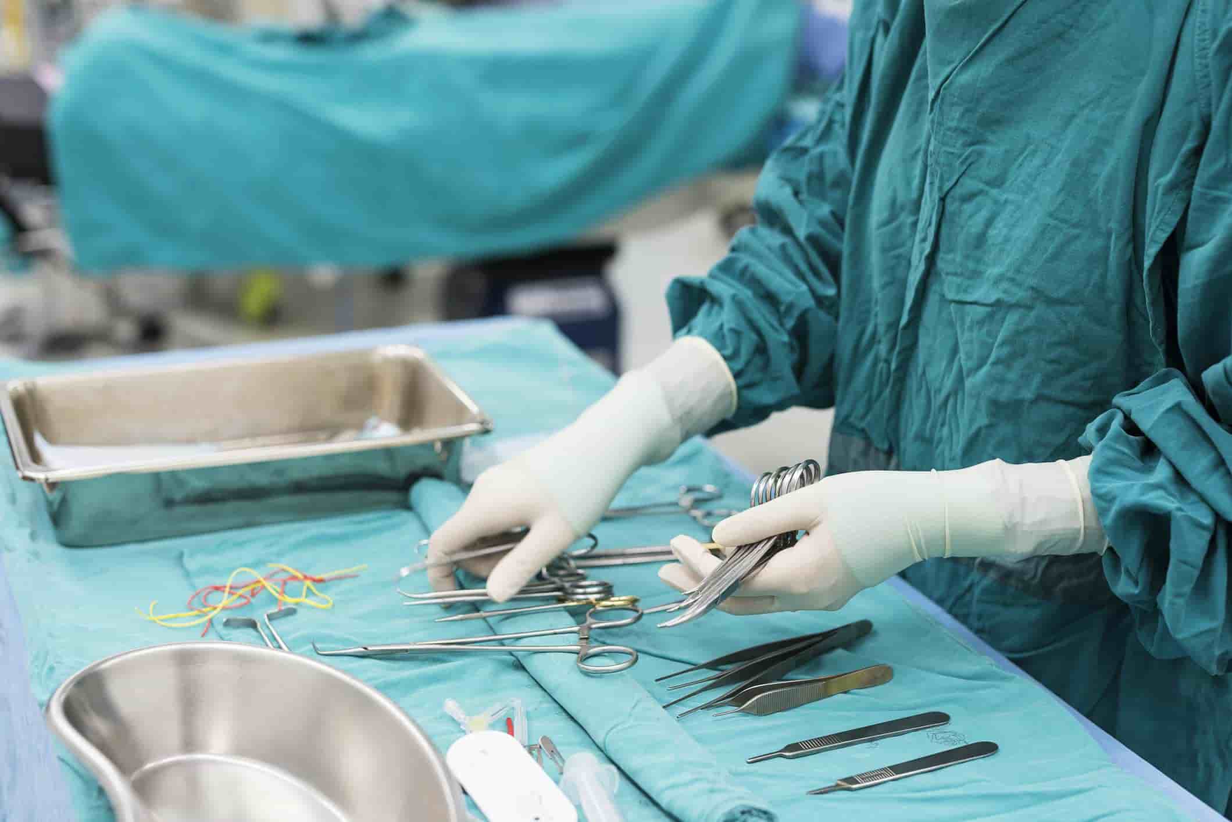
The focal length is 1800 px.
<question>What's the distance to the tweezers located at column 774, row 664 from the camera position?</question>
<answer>about 39.0 in</answer>
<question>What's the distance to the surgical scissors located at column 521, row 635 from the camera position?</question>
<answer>about 39.3 in</answer>
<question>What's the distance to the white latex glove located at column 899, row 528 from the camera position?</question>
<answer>about 38.3 in</answer>
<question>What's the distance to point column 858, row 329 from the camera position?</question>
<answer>about 45.2 in</answer>
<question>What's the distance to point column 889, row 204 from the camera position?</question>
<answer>about 43.4 in</answer>
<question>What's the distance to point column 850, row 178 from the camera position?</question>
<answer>about 45.9 in</answer>
